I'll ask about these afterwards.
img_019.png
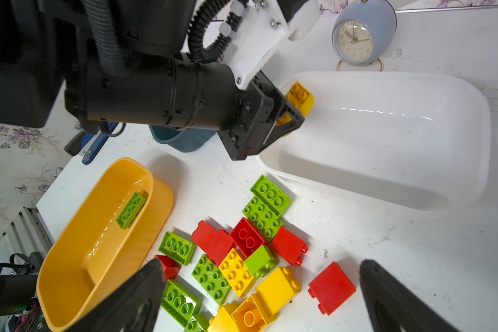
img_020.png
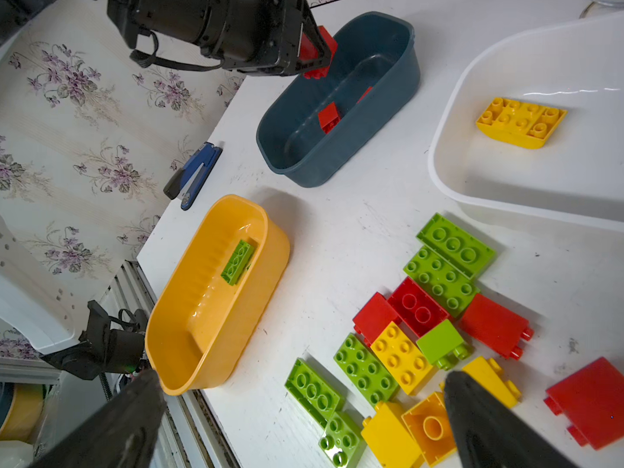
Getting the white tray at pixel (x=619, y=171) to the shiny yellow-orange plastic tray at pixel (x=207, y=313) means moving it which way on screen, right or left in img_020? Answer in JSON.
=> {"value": "left"}
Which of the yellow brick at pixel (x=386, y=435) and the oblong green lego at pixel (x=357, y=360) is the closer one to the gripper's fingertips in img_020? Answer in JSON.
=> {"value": "yellow brick"}
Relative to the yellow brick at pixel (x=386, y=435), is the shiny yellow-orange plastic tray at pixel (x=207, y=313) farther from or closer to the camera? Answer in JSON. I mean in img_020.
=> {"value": "farther"}
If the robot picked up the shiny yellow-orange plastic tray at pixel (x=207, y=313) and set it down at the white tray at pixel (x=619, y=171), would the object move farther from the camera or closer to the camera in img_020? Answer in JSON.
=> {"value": "closer"}
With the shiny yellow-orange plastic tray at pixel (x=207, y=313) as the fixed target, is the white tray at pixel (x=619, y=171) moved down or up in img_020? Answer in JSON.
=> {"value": "down"}
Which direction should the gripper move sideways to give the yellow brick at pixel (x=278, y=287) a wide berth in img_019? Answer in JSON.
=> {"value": "left"}
